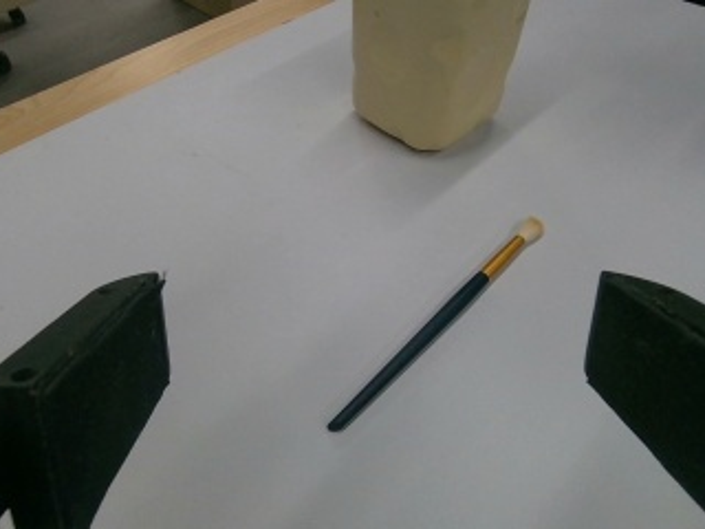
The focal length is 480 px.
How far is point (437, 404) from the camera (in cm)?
20.6
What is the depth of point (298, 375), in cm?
21.7
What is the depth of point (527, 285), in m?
0.244
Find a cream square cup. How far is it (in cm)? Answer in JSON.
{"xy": [432, 60], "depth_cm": 25.5}
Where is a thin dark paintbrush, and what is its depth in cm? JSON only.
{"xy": [432, 327], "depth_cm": 22.8}
